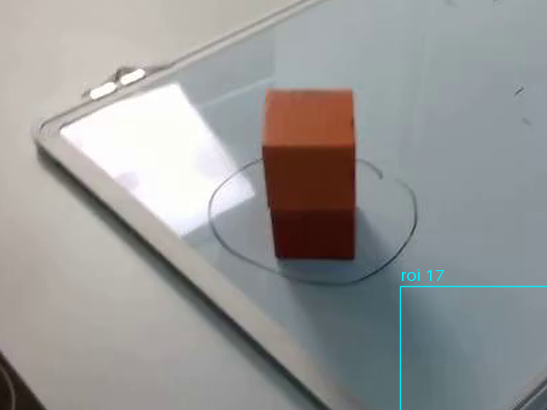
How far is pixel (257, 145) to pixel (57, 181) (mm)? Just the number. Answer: 140
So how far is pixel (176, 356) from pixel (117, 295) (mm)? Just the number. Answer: 62
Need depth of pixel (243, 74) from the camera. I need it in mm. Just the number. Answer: 659
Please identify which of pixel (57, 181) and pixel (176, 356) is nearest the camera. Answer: pixel (176, 356)
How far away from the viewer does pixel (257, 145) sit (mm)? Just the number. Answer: 595
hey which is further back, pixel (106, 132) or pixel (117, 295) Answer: pixel (106, 132)
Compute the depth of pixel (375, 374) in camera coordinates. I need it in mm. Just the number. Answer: 450
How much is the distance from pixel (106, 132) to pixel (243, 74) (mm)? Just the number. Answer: 118
